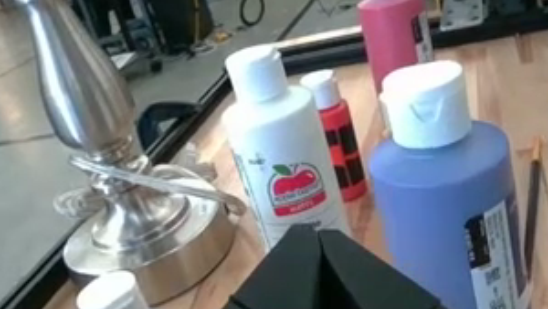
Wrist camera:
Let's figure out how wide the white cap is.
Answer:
around 2.7cm
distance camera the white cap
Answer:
around 20.9cm
